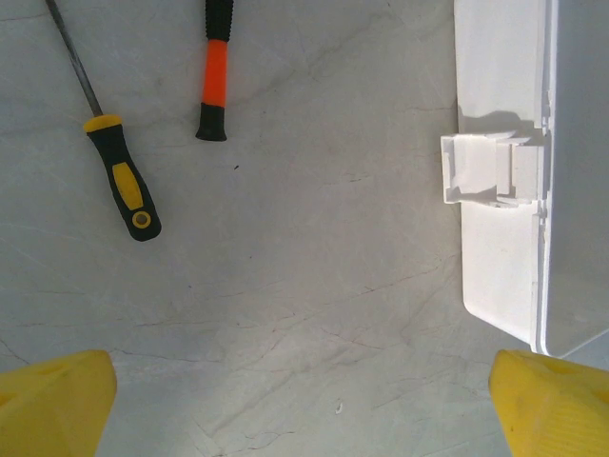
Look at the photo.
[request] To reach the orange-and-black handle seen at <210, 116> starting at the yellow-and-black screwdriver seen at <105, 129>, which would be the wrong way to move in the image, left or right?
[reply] Left.
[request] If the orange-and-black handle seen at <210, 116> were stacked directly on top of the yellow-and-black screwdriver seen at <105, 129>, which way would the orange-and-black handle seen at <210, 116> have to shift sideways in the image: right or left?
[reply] Left.
